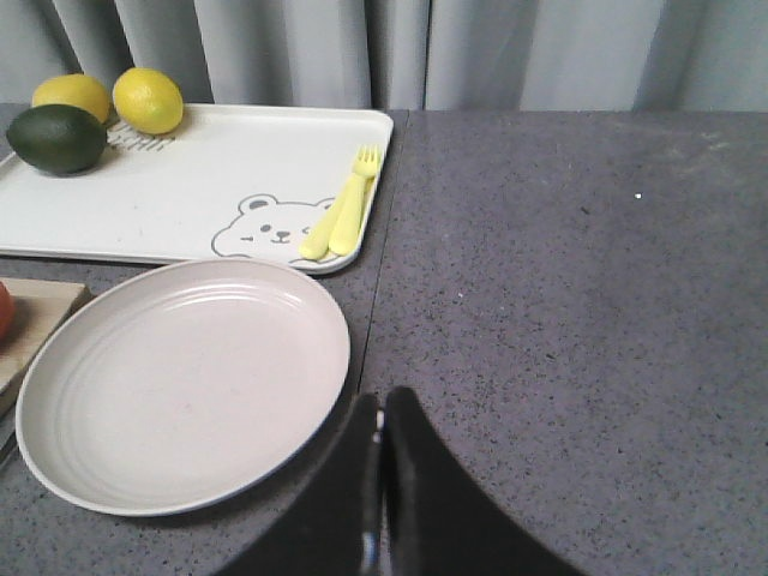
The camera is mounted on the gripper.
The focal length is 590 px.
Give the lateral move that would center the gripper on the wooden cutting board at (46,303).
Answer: 25.1 cm to the left
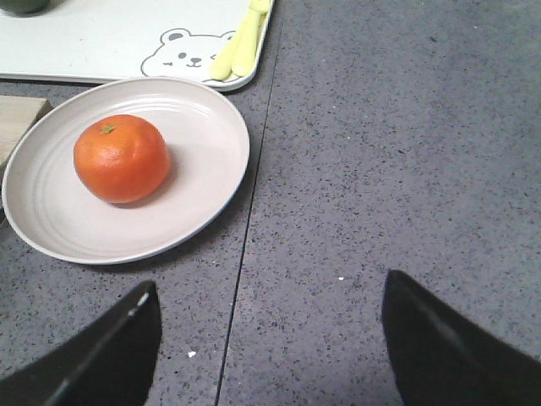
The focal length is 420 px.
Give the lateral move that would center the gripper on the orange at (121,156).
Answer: 11.3 cm to the left
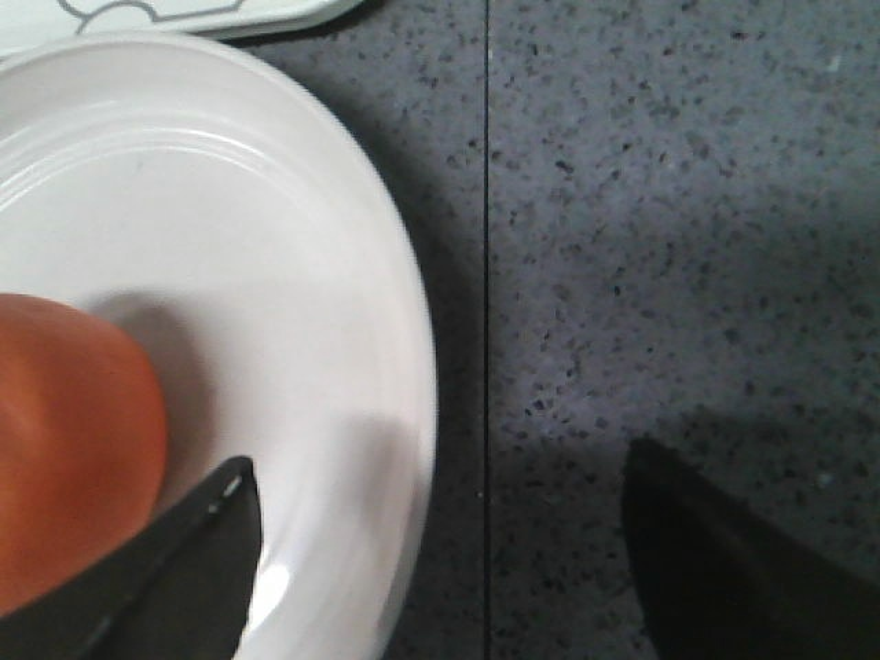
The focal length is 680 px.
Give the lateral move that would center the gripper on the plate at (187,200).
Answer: 7.1 cm to the left
